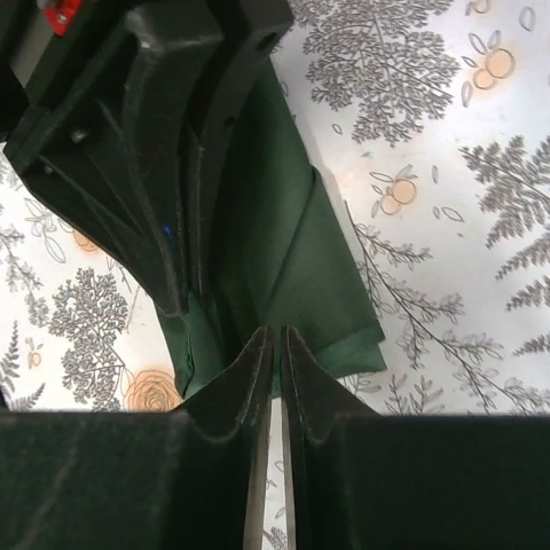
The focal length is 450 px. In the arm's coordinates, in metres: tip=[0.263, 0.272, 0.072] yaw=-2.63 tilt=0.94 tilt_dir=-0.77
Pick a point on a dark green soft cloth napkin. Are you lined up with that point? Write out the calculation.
Dark green soft cloth napkin: pixel (283, 268)
Going straight down, the gripper lands at: (317, 326)
Error right in the picture ≈ -0.014 m
Error up in the picture ≈ 0.025 m
Picture right, in the arm's axes = (cos(yaw), sin(yaw)) = (cos(-2.63), sin(-2.63)) = (-0.872, -0.490)
Picture up, in the arm's axes = (-sin(yaw), cos(yaw)) = (0.490, -0.872)
Move = error right * picture right + error up * picture up = -0.014 * (-0.872, -0.490) + 0.025 * (0.490, -0.872) = (0.024, -0.015) m
New position = tip + move = (0.263, 0.272) + (0.024, -0.015) = (0.287, 0.257) m
Length of the move = sqrt(0.024^2 + (-0.015)^2) = 0.028 m
Lined up (within 0.02 m)? 0.028 >= 0.02, so no
